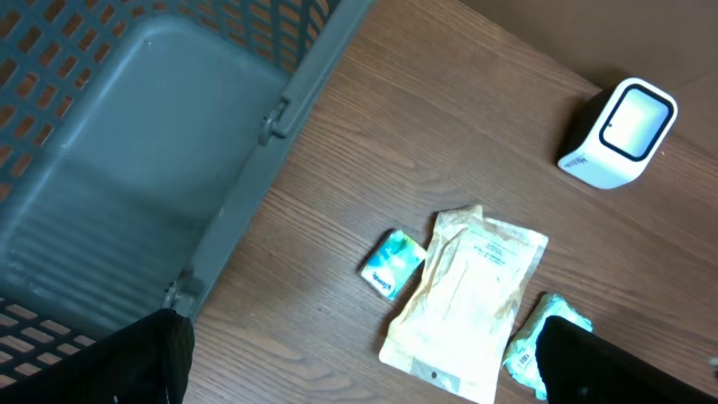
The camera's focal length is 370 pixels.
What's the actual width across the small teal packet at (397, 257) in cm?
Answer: 5.0 centimetres.
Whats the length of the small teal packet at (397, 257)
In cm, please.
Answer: 7.3 centimetres.
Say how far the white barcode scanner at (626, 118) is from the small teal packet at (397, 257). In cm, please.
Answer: 34.1 centimetres.
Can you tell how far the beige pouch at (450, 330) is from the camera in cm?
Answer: 43.6 centimetres.
